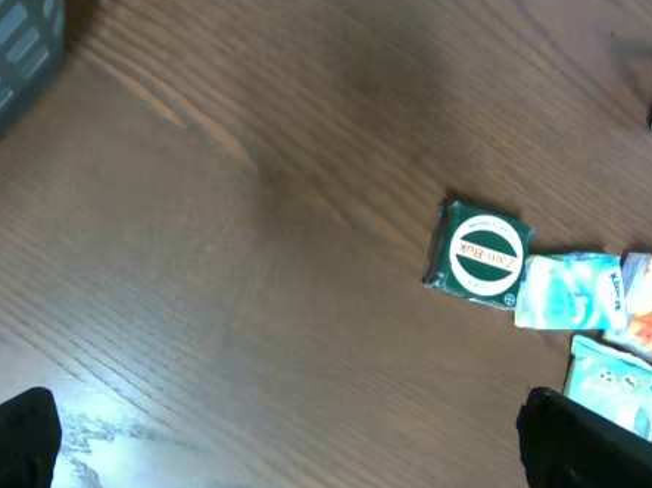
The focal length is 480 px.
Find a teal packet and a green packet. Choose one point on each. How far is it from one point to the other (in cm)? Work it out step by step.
Teal packet: at (570, 299), depth ~ 33.2 cm
Green packet: at (482, 240), depth ~ 33.1 cm
Gap in the image plane ~ 7.5 cm
Depth gap = 33.2 - 33.1 = 0.1 cm
Straight-line distance = sqrt(gap in the image plane**2 + depth gap**2) = sqrt(7.5**2 + 0.1**2) = 7.5 cm
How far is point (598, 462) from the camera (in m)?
0.072
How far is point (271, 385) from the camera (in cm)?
32.8
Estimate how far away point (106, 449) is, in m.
0.308
